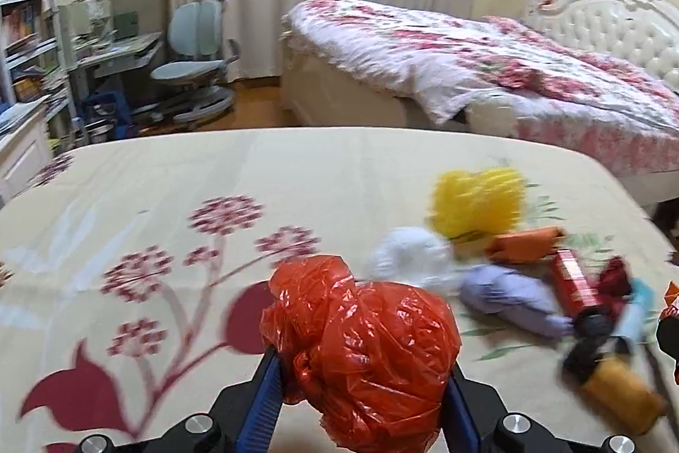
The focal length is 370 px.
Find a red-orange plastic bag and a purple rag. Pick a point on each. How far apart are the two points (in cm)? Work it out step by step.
Red-orange plastic bag: at (371, 353), depth ≈ 9.5 cm
Purple rag: at (524, 301), depth ≈ 19.3 cm
Difference in the image plane ≈ 9.0 cm
Depth difference = 19.3 - 9.5 = 9.8 cm
Total distance = sqrt(difference in the image plane^2 + depth difference^2) = sqrt(9.0^2 + 9.8^2) = 13.3 cm
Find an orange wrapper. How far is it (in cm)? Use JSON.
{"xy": [527, 245], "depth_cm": 22.7}
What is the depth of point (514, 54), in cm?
103.9
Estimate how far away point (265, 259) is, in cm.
23.4
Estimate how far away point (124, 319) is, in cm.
18.9
